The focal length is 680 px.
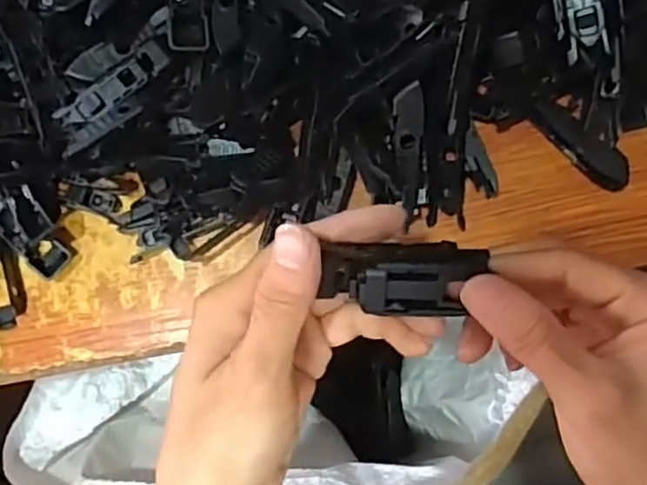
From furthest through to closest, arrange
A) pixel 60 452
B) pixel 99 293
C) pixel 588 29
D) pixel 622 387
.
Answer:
pixel 60 452, pixel 99 293, pixel 588 29, pixel 622 387

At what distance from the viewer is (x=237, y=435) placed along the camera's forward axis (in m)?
0.217

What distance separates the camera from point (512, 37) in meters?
0.328

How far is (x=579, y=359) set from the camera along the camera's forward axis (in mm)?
220

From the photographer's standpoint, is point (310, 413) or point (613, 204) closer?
point (613, 204)

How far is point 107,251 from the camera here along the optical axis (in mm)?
362

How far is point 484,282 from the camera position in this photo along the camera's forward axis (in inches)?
8.97

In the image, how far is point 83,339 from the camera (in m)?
0.355

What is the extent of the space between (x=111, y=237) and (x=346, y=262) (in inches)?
6.78

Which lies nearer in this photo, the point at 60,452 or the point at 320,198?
the point at 320,198

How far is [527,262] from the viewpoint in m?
0.237

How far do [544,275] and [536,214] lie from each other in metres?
0.135

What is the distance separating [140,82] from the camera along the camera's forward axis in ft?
1.053

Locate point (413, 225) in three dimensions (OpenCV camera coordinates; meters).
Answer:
(0.048, -0.009, 0.361)

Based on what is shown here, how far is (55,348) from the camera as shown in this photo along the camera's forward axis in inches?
13.99

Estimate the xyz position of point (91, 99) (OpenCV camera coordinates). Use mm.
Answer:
(-110, -68, 320)

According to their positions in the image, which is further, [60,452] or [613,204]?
[60,452]

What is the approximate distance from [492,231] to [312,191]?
0.100 meters

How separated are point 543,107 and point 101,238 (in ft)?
0.797

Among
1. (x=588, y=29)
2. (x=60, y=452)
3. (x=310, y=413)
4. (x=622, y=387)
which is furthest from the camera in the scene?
(x=310, y=413)

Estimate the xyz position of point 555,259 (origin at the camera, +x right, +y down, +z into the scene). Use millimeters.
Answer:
(80, 6, 234)

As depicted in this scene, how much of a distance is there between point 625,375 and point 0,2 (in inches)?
12.60

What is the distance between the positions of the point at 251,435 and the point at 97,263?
180 mm
